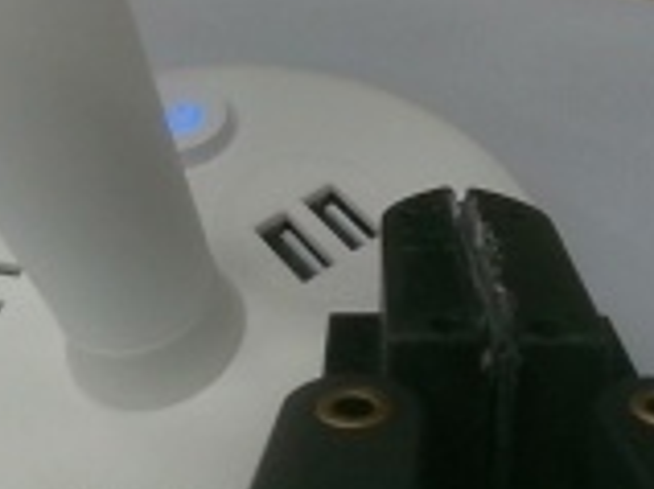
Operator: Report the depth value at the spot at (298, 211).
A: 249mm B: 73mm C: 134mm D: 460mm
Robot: C
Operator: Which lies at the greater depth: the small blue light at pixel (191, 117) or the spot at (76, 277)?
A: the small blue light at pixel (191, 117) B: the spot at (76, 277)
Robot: A
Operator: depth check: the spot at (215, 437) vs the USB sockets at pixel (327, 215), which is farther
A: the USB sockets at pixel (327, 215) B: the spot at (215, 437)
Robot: A
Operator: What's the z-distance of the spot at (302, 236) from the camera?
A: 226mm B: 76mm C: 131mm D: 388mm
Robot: C
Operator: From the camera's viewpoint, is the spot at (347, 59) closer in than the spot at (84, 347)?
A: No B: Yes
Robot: A
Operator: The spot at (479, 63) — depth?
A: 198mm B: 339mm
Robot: A
